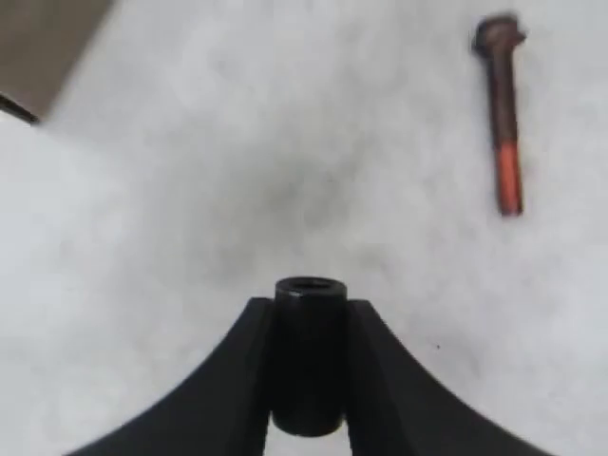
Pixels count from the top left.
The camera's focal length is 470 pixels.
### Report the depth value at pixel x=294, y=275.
Roughly 181 mm.

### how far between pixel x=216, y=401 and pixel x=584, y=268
Roughly 170 mm.

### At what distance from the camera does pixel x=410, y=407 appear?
Roughly 71 mm.

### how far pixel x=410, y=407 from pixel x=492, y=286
Roughly 128 mm.

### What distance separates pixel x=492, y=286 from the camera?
Roughly 185 mm.

